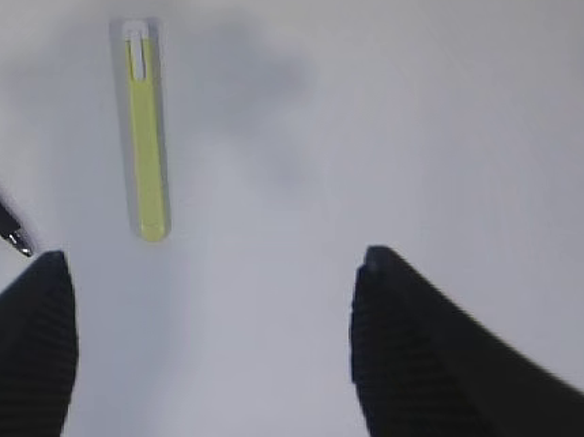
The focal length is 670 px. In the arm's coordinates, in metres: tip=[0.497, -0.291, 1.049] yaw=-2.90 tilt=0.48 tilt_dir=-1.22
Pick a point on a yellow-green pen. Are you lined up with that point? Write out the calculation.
Yellow-green pen: pixel (144, 130)
Going straight down, the gripper lands at: (226, 196)
Error right in the picture ≈ -0.046 m
Error up in the picture ≈ 0.038 m
Picture right, in the arm's axes = (cos(yaw), sin(yaw)) = (cos(-2.90), sin(-2.90)) = (-0.971, -0.239)
Picture up, in the arm's axes = (-sin(yaw), cos(yaw)) = (0.239, -0.971)
Move = error right × picture right + error up × picture up = -0.046 × (-0.971, -0.239) + 0.038 × (0.239, -0.971) = (0.054, -0.026) m
New position = tip + move = (0.497, -0.291) + (0.054, -0.026) = (0.551, -0.317) m
Length of the move = √(0.054² + (-0.026)²) = 0.060 m
Lined up (within 0.02 m)? 0.060 ≥ 0.02, so no
